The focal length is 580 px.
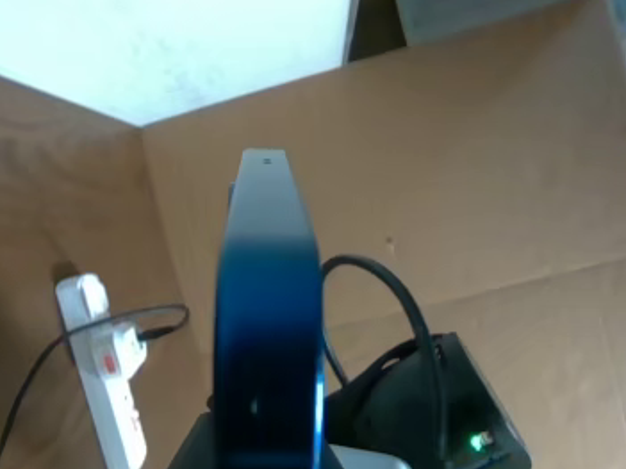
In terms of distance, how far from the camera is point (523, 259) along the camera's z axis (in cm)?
94.7

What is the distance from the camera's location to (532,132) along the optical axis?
0.932 metres

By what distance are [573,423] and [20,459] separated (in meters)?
0.845

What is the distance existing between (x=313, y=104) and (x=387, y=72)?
0.128 meters

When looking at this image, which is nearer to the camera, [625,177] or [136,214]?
[136,214]

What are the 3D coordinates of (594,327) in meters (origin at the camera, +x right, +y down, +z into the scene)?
(0.440, 0.146, 0.949)

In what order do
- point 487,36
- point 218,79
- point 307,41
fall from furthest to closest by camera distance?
point 487,36 > point 218,79 > point 307,41

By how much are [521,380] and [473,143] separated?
15.27 inches

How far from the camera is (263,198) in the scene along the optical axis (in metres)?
0.081

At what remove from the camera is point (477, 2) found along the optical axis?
3.474ft

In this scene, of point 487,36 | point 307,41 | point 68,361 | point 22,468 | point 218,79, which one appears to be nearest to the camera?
point 22,468

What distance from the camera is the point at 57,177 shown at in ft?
1.997

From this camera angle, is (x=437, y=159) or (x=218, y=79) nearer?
(x=218, y=79)

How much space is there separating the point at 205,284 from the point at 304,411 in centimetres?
92.5

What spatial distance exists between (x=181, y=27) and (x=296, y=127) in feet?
1.344

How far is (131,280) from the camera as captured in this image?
2.455 feet

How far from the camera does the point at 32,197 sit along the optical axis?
1.782ft

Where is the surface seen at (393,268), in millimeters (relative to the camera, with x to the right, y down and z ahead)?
(127, 55, 957)

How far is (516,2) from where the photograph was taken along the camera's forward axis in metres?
1.056

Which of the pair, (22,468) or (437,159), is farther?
(437,159)

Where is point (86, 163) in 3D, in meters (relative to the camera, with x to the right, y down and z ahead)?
(-0.281, -0.089, 0.697)

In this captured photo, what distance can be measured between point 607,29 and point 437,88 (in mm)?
261

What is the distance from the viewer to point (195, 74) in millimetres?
730
